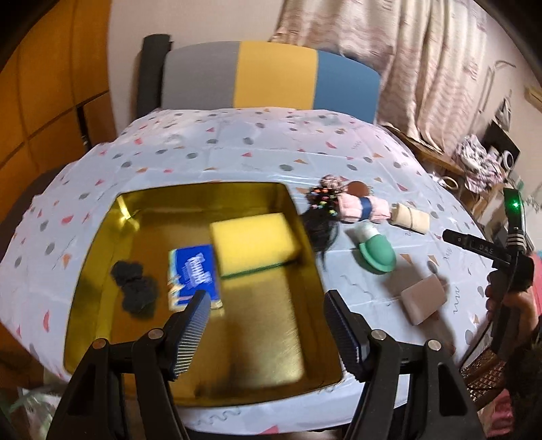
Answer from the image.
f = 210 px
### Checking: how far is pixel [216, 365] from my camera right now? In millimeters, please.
182 mm

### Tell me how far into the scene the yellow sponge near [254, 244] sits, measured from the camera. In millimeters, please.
252 mm

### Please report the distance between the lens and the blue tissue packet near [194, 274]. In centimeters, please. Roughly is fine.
21 cm

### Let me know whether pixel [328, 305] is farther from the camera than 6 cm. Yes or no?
yes

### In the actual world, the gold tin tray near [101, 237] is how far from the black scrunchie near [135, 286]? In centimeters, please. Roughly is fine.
10 cm

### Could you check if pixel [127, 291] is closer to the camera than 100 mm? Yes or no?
no

